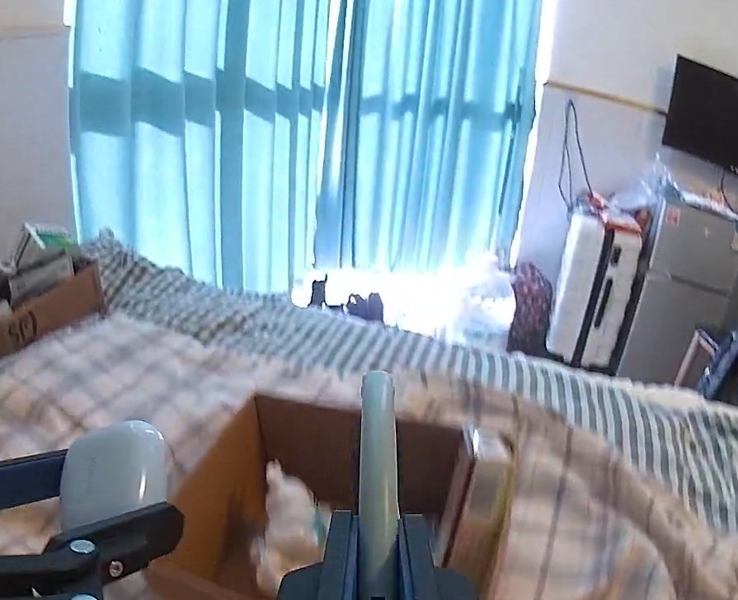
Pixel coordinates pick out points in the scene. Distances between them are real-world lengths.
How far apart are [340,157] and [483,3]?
3.391 ft

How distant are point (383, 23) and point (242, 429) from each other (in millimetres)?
2312

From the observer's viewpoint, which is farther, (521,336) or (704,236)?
(521,336)

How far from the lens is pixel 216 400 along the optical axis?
0.51m

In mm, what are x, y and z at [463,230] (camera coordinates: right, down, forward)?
(459, -350, 2462)

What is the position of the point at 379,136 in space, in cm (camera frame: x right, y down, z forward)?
(4.9, -80.4, 240.1)

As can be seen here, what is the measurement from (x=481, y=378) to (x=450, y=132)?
6.312 feet

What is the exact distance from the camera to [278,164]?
1.91 meters

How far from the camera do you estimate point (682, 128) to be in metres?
1.80

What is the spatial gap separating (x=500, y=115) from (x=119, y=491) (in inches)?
93.95

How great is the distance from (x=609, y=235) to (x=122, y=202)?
162.8cm

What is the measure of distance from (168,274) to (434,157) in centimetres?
179.3

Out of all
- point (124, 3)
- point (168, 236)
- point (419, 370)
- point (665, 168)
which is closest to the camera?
point (419, 370)

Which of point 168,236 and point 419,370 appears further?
point 168,236

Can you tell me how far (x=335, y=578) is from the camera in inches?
3.19

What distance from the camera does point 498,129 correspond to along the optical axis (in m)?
2.25

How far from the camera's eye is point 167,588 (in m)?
0.26

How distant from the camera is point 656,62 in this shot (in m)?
1.79

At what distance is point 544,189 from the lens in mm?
2191

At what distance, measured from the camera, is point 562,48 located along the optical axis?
193.4 centimetres

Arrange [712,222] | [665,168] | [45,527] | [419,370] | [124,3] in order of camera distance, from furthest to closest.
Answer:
[665,168]
[712,222]
[124,3]
[419,370]
[45,527]

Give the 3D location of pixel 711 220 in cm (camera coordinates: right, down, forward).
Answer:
(131.0, -37.2, 164.4)

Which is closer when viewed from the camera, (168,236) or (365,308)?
(168,236)
